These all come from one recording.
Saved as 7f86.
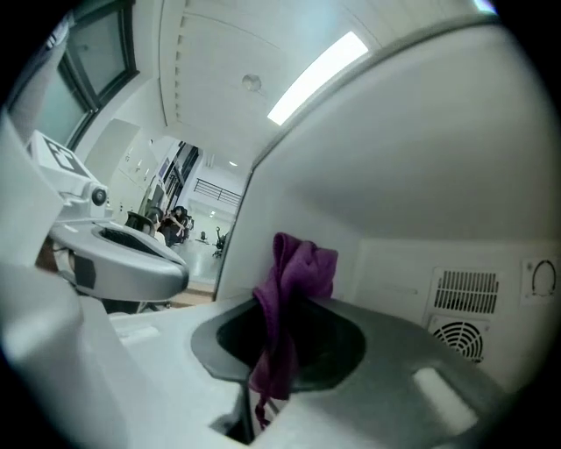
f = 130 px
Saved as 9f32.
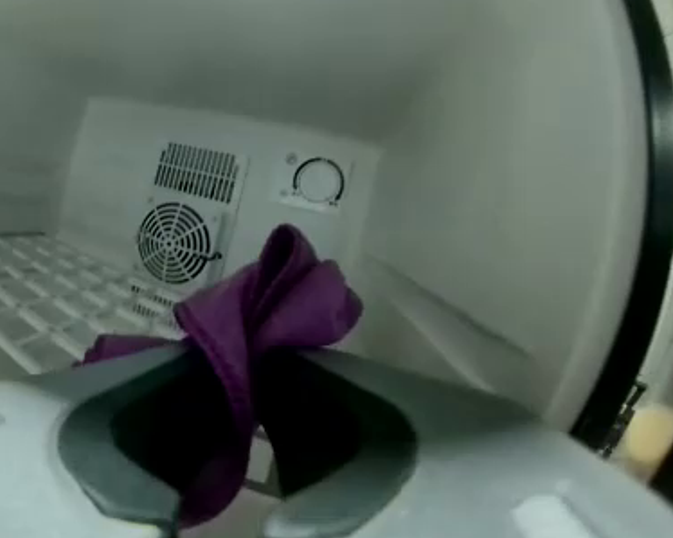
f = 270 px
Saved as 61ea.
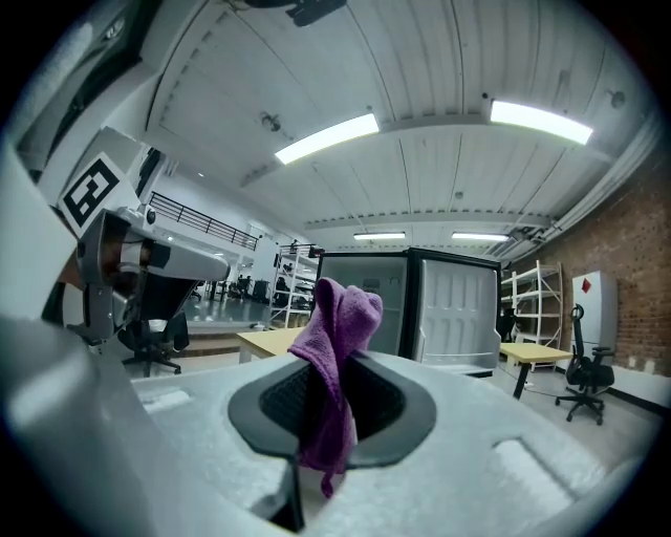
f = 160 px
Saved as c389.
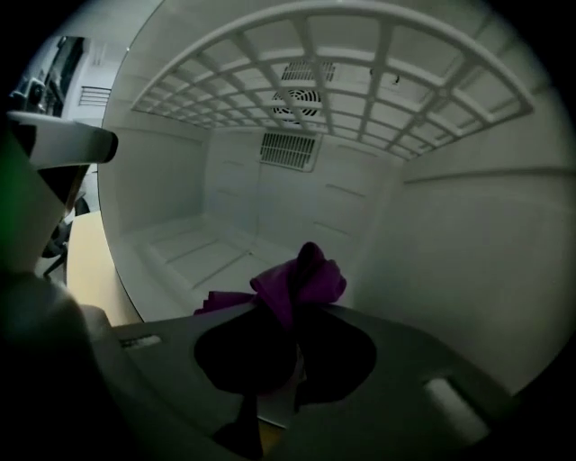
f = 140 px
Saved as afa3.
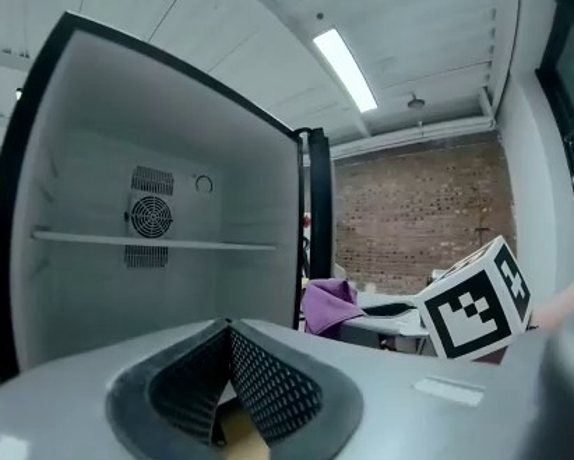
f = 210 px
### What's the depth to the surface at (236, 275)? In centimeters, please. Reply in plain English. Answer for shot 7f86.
10.5 centimetres, roughly.

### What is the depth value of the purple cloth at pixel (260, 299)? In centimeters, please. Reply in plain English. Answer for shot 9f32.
Close to 9.9 centimetres.

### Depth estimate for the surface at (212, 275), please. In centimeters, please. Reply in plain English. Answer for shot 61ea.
Maybe 13.4 centimetres.

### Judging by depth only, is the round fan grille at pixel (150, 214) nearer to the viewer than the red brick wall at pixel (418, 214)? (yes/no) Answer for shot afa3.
Yes

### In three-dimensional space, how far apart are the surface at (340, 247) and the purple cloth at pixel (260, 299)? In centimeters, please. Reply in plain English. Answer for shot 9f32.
My estimate is 15.1 centimetres.

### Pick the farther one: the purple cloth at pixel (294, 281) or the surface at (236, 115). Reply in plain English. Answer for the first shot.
I'd go with the surface at (236, 115).

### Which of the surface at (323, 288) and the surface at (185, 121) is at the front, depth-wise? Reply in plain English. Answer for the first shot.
Going with the surface at (323, 288).

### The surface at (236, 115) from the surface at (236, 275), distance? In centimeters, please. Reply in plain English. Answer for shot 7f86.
Straight line: 239.0 centimetres.

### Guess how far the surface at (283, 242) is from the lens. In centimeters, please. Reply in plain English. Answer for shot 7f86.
Approximately 10.8 centimetres.

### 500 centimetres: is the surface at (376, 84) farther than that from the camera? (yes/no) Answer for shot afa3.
No

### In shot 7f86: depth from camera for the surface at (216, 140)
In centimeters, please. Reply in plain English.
223.6 centimetres or so.

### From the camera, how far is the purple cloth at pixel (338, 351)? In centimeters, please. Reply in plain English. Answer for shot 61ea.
8.9 centimetres from the camera.

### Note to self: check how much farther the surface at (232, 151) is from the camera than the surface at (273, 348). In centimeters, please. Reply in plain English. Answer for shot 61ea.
The surface at (232, 151) is 113.0 centimetres farther back.

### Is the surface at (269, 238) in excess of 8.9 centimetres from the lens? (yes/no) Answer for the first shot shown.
Yes

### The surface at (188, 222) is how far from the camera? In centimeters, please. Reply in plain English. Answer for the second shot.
Around 22.4 centimetres.

